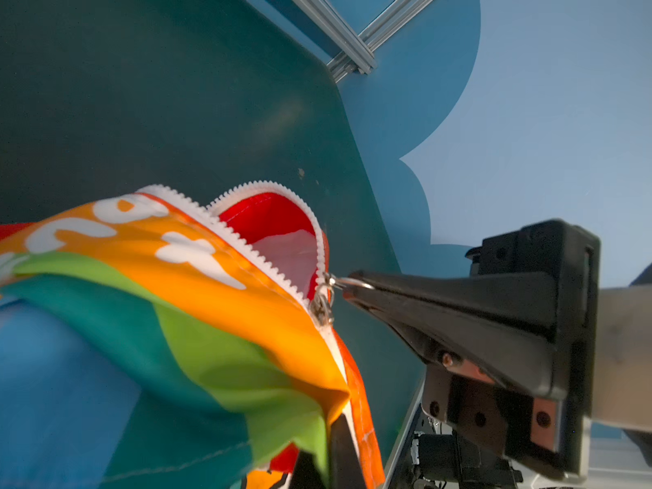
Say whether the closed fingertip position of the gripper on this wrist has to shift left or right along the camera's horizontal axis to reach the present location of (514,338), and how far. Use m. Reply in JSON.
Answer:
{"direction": "right", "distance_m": 0.072}

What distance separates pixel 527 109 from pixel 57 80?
0.689m

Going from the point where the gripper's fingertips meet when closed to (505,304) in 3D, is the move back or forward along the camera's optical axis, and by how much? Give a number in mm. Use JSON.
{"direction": "forward", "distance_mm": 18}

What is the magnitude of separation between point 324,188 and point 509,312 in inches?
15.92

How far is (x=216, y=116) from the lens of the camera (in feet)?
1.078

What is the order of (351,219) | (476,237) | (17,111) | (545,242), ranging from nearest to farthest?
(545,242) < (17,111) < (351,219) < (476,237)

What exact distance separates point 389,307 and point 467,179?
0.605 metres

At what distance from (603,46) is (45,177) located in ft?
2.509

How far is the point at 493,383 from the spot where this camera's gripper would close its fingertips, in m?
0.075

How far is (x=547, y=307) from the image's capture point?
107 mm

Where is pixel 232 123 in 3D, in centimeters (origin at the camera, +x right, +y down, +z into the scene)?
(-11.5, -13.6, 34.8)

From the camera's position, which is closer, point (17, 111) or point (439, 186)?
point (17, 111)

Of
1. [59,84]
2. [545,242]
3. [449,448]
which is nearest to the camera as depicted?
[545,242]

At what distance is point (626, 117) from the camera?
1.601ft

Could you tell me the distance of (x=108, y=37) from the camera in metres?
0.255

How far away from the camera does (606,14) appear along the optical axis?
48.9 centimetres

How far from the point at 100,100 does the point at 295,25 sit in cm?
44.8

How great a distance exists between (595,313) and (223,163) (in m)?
0.322

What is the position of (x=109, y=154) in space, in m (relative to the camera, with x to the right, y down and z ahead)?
(-0.169, -0.064, 0.219)

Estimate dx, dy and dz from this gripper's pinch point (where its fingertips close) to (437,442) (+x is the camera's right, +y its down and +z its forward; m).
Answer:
(0.180, 0.237, 0.326)

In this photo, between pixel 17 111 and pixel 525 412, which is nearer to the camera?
pixel 525 412

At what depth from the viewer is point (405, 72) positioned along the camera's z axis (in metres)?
0.656

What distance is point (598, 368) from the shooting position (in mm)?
105

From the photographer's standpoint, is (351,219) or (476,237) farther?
(476,237)

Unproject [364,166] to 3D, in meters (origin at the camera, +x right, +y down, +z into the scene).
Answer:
(0.101, -0.186, 0.736)

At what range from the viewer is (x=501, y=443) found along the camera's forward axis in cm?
10.9

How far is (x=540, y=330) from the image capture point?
10.6cm
